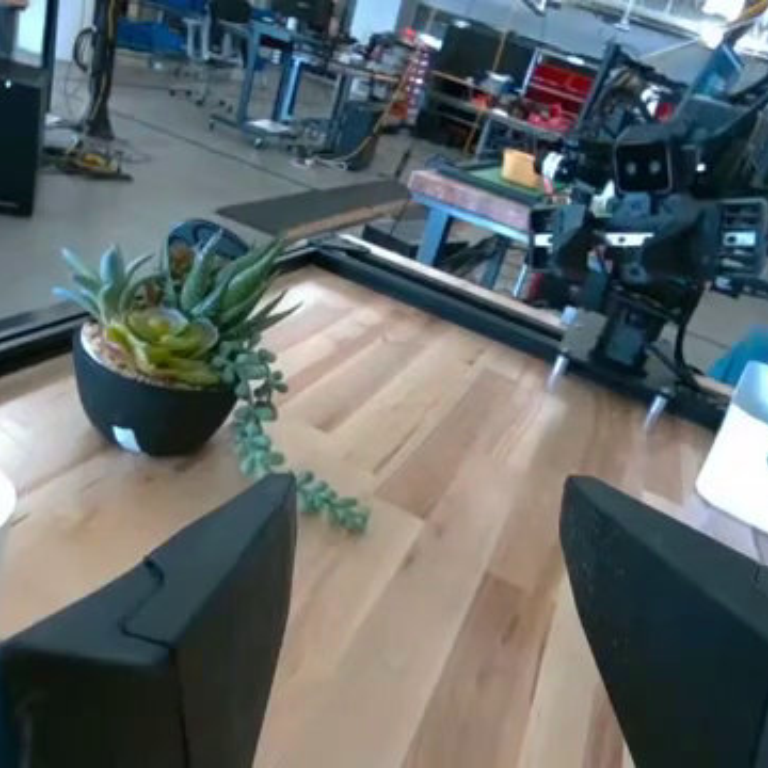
Input: Is the black pot @ (156,419) left or right of the gripper, and by how much? Answer in millimetres.
Output: Left: 134 mm
Input: What forward advance puts the fingertips level with the black pot @ (156,419)? Answer in millimetres.
Output: 258 mm
